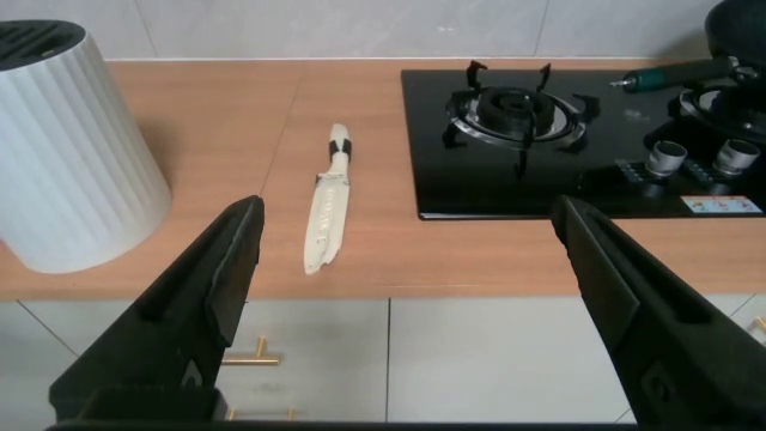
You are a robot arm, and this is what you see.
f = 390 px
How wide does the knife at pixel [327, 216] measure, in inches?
Looks like 1.5 inches.

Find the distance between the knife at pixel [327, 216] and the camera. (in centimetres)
41.6 centimetres, roughly.

